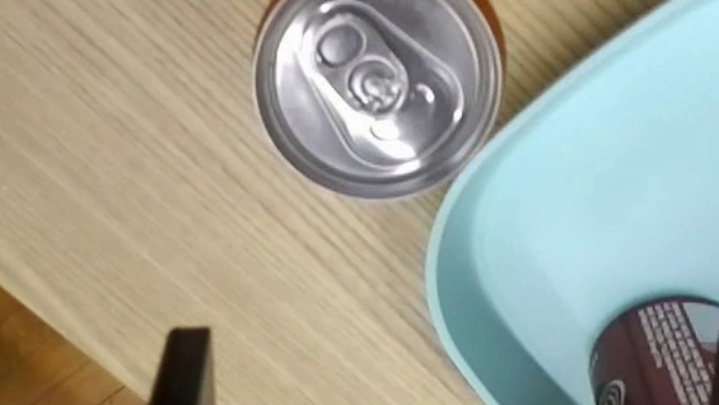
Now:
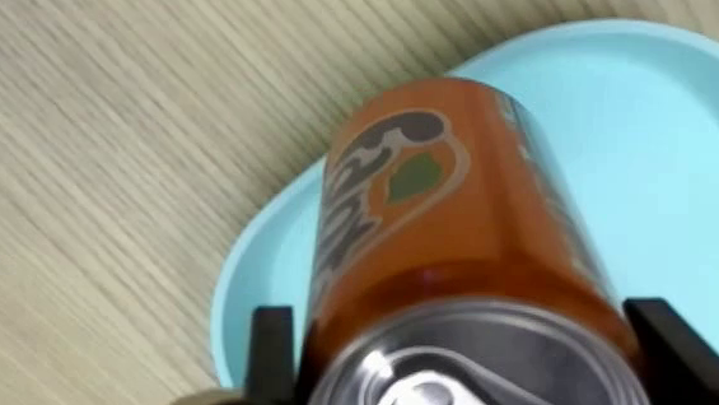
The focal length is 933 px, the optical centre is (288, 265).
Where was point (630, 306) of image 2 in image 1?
moved
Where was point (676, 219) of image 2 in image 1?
out of view
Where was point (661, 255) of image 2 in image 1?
out of view
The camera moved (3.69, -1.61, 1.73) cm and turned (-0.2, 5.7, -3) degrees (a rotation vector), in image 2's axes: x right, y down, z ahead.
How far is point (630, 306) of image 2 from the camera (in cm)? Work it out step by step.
In image 1: it moved, so can't triangulate
Estimated depth: about 16.6 cm
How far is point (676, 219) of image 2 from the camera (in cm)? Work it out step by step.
In image 1: out of view, so can't triangulate
Estimated depth: about 28.2 cm
